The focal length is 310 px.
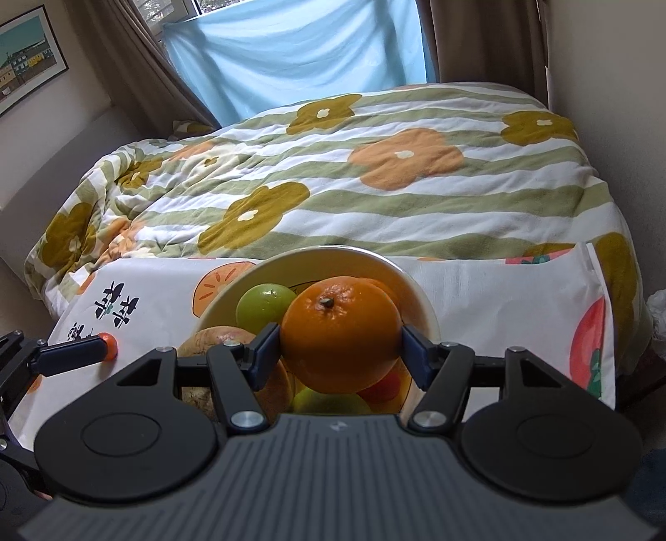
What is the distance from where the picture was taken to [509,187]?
55.7 cm

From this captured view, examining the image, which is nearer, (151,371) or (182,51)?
(151,371)

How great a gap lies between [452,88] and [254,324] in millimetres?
1056

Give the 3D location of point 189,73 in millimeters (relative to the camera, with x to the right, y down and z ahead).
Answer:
(-829, -1032, 1386)

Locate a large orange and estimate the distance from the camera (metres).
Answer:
(339, 333), 0.118 metres

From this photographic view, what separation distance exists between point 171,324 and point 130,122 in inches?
68.41

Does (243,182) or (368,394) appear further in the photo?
(243,182)

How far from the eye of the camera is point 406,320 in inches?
8.45

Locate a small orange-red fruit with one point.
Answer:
[110,346]

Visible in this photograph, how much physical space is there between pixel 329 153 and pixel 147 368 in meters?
0.827

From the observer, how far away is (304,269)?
0.916ft

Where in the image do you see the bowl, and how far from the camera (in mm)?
(421, 300), 209 mm

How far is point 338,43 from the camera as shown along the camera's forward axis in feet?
3.965

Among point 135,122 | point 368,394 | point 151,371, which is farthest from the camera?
point 135,122

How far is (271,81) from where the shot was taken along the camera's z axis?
4.567 ft

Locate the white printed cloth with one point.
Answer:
(500, 300)

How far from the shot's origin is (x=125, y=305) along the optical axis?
1.182 ft

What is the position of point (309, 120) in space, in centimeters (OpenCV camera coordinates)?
(-9.7, -49.2, 105.7)

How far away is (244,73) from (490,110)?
4.028 feet

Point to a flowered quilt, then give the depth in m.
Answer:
[375, 175], 0.707 m

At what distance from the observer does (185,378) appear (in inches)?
3.30

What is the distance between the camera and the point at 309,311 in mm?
125
